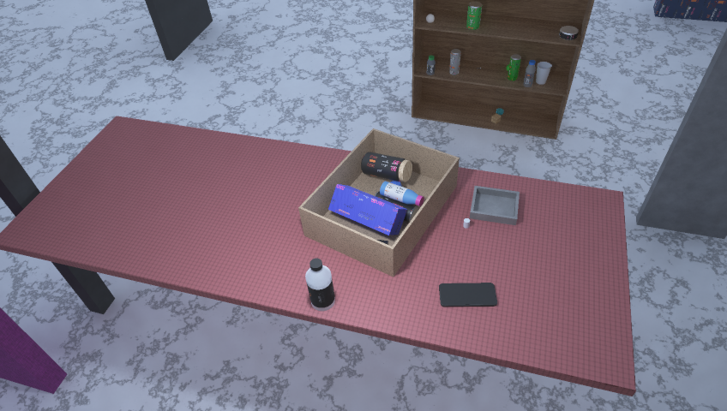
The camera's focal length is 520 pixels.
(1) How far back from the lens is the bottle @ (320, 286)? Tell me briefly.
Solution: The depth is 4.2 feet.
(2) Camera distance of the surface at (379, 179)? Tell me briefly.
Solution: 5.5 feet.
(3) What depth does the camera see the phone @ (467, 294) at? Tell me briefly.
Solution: 4.5 feet.
